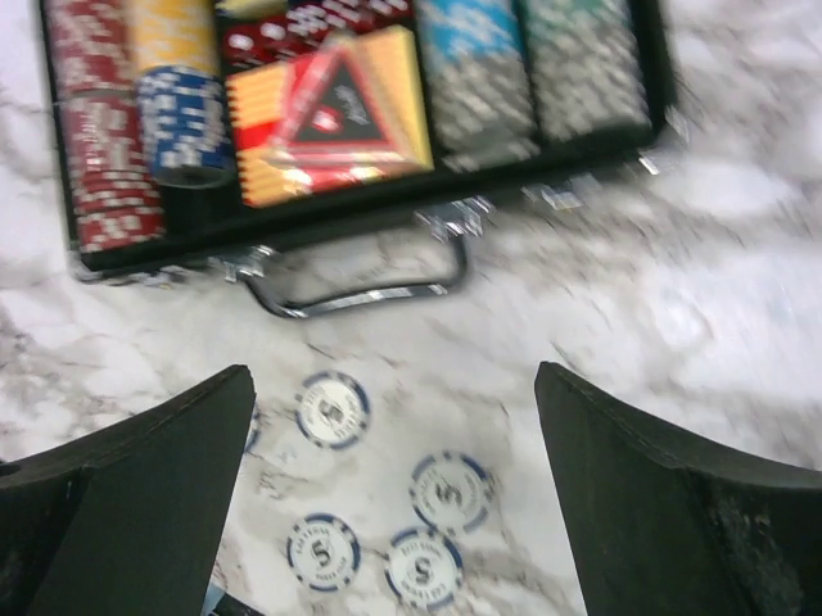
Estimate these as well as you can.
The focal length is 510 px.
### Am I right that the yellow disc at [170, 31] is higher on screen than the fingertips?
Yes.

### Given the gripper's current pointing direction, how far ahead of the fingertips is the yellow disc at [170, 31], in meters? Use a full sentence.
Moving straight along its axis, the tool tip reaches the level of the yellow disc at [170, 31] after 0.172 m.

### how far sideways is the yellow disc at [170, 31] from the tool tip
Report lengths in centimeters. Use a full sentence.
The off-center distance of the yellow disc at [170, 31] from the gripper centerline is 10.8 cm to the left.

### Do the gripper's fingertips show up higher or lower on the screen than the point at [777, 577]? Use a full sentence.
In the photo, the gripper's fingertips appear higher than the point at [777, 577].

